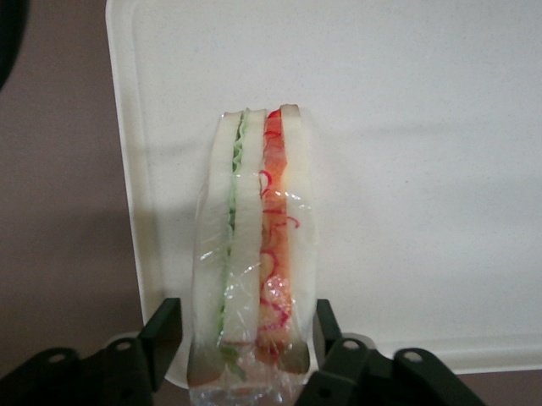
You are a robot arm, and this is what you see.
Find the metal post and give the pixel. Not in view.
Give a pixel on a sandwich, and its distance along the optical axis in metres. x=255, y=255, 0.145 m
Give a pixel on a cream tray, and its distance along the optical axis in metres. x=423, y=169, 0.210 m
